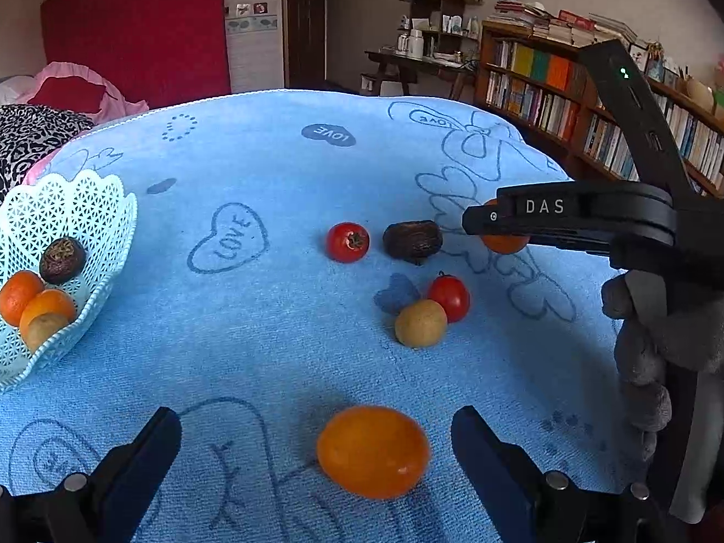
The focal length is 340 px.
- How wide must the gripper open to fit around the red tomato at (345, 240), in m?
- ~0.028 meters
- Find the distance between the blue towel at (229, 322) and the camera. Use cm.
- ~19.0 centimeters
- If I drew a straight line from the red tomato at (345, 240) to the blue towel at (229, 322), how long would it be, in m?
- ~0.089 meters
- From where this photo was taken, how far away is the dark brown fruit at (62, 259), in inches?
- ~7.7 inches
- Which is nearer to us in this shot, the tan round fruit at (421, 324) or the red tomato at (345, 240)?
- the tan round fruit
